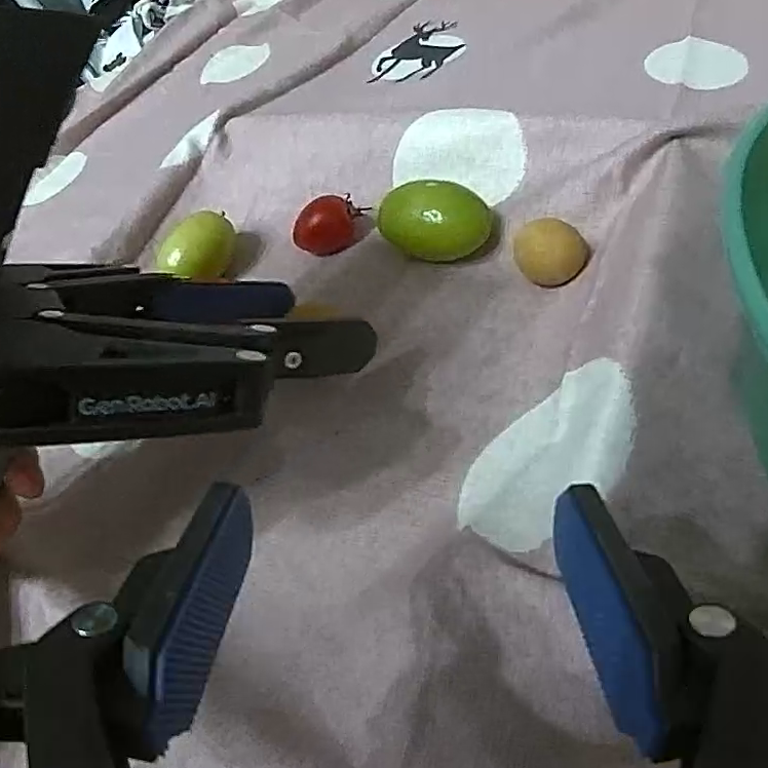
Prompt: If the robot finishes with the pale yellow round fruit at (550, 253) and moves on to the cherry tomato at (322, 229), is its sideways motion in the image to the left or right?
A. left B. right
Response: A

Prompt: Cutting the print down the middle and keeping only the left piece, would you still have most of the pale yellow round fruit at (550, 253)?
A. yes B. no
Response: B

